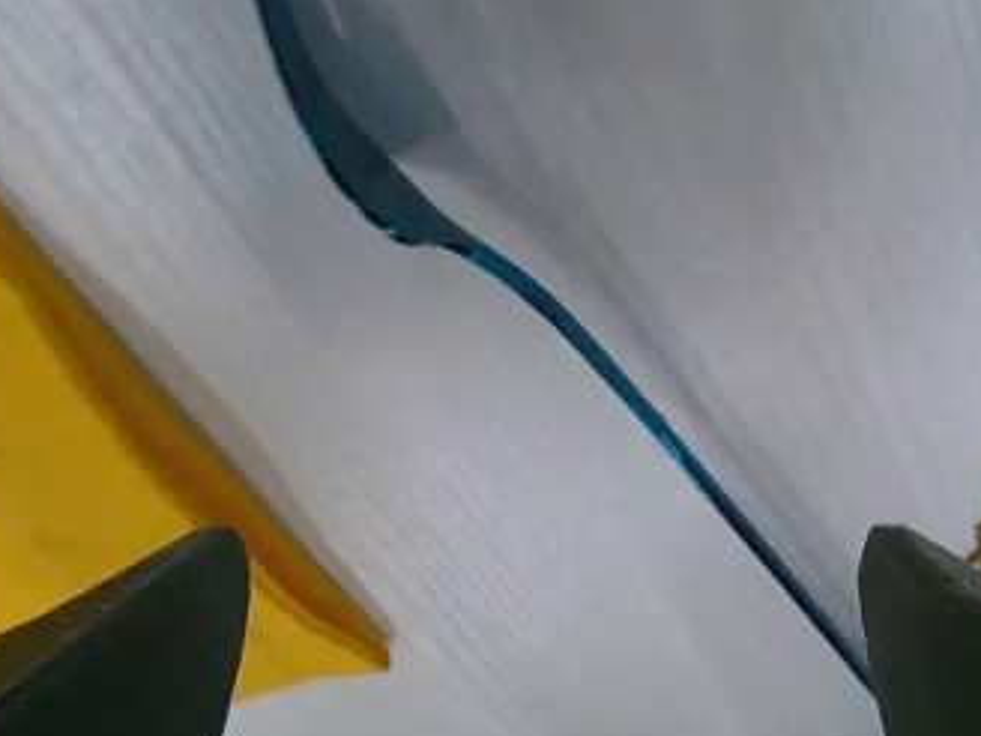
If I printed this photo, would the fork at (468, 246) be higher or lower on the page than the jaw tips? higher
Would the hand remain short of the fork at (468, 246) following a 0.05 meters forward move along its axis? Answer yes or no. no
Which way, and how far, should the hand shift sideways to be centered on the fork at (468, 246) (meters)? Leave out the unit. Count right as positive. -0.010
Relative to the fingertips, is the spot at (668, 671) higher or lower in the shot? lower
